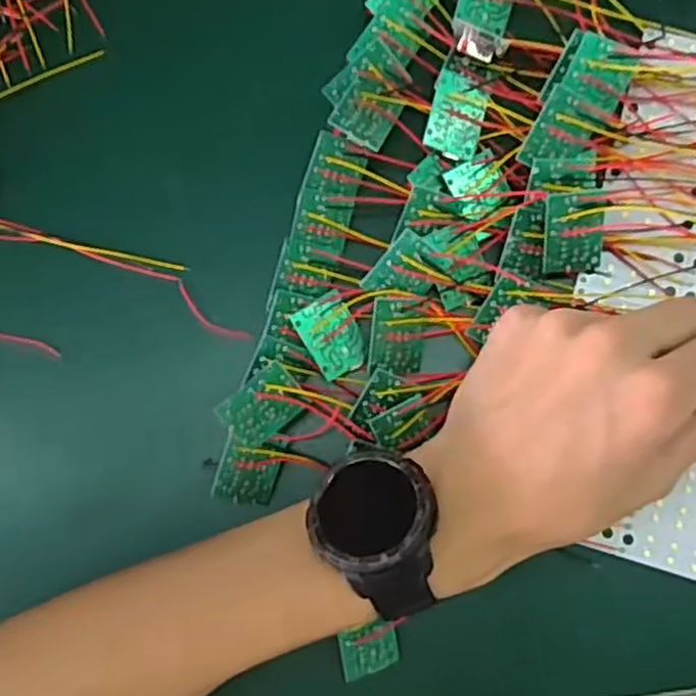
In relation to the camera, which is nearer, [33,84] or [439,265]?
[439,265]

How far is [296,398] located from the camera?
12.69 inches

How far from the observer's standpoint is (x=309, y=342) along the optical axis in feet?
1.078

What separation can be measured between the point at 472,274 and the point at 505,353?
0.184ft

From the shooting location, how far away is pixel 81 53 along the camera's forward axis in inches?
14.45

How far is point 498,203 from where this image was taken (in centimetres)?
33.2

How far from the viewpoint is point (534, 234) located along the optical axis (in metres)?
0.321

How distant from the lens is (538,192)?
31.6 cm

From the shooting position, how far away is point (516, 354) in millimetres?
282

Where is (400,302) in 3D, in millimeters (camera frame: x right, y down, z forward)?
(23, -21, 325)

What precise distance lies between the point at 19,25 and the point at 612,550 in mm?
380

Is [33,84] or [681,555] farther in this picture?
[33,84]

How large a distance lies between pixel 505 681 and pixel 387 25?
1.026ft

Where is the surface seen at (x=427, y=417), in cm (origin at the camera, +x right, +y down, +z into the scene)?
(3.5, 3.0, 32.0)

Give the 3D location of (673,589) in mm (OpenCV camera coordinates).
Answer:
(141, 105, 322)

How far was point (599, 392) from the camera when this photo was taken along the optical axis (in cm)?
25.7

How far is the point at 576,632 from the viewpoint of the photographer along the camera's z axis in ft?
1.098

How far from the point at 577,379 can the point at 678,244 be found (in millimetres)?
115

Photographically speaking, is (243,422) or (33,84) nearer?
(243,422)

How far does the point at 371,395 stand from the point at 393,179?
0.102 meters
